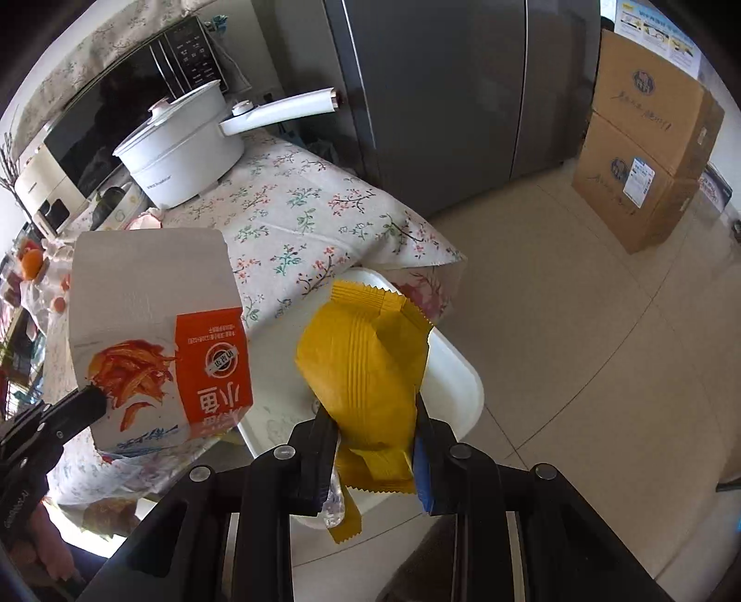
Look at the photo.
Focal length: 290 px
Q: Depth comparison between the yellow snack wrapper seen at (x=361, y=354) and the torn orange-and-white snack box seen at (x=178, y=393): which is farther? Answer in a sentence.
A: Between the yellow snack wrapper seen at (x=361, y=354) and the torn orange-and-white snack box seen at (x=178, y=393), the more distant from the lens is the torn orange-and-white snack box.
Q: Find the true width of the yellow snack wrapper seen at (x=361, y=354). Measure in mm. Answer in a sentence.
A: From the image, the width of the yellow snack wrapper seen at (x=361, y=354) is estimated at 39 mm.
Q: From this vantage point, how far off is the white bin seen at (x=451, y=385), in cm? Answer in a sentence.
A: The white bin seen at (x=451, y=385) sits 29.9 cm from the camera.
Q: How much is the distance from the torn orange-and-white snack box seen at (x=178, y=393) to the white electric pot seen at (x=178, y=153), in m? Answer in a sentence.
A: The torn orange-and-white snack box seen at (x=178, y=393) and the white electric pot seen at (x=178, y=153) sit about 0.410 m from each other.
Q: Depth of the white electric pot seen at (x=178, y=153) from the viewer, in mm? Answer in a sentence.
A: The distance from the camera to the white electric pot seen at (x=178, y=153) is 316 mm.
